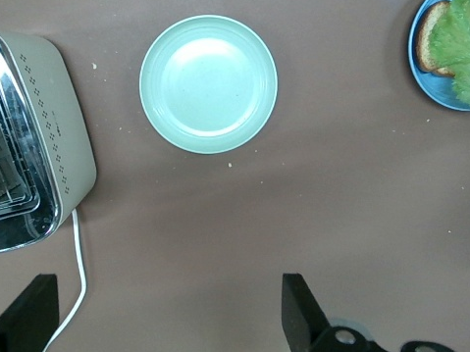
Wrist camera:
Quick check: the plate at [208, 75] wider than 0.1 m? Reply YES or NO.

YES

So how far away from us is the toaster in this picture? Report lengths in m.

around 0.389 m

